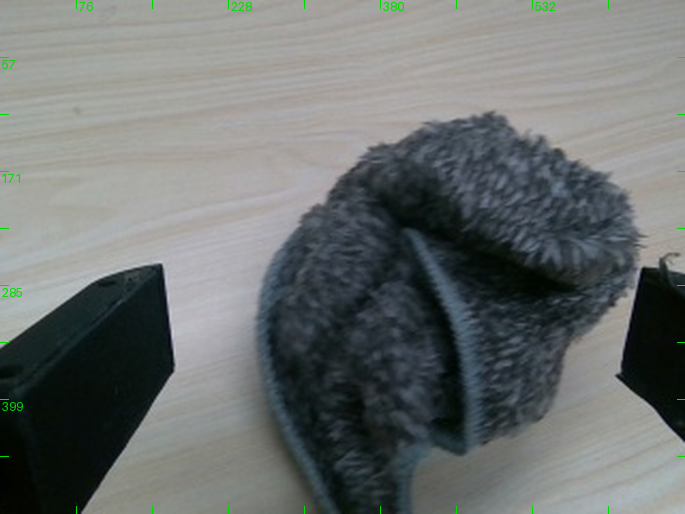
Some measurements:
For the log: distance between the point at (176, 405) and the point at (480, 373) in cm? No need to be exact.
approx. 10 cm
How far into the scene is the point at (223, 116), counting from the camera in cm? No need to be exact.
approx. 23 cm
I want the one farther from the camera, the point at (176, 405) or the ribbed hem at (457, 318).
the point at (176, 405)
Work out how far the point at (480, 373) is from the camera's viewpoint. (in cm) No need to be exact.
approx. 10 cm
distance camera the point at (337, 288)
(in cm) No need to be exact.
approx. 13 cm
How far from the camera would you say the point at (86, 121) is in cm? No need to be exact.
approx. 22 cm
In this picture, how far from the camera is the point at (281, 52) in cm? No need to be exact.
approx. 26 cm
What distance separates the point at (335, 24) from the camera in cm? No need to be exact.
approx. 28 cm
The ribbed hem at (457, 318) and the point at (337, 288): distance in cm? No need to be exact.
approx. 4 cm
